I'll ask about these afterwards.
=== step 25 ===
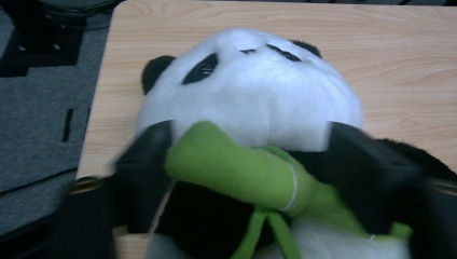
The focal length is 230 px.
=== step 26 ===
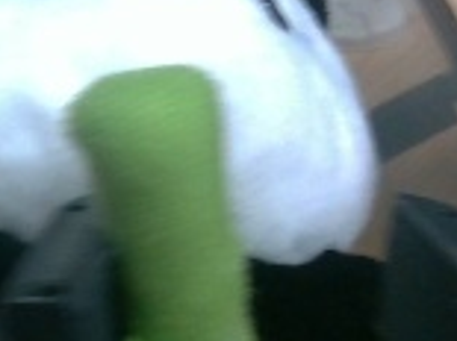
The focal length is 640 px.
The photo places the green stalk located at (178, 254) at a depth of three inches.
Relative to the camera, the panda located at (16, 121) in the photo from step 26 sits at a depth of four inches.
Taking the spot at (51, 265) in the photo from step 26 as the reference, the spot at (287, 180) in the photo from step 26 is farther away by two inches.
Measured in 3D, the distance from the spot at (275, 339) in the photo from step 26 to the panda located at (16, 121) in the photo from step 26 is two inches.
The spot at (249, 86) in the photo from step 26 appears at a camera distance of five inches.
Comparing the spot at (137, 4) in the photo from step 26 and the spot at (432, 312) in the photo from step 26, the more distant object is the spot at (137, 4) in the photo from step 26.
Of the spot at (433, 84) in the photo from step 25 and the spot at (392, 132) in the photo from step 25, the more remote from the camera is the spot at (433, 84) in the photo from step 25.
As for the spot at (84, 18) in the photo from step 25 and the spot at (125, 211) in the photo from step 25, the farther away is the spot at (84, 18) in the photo from step 25.
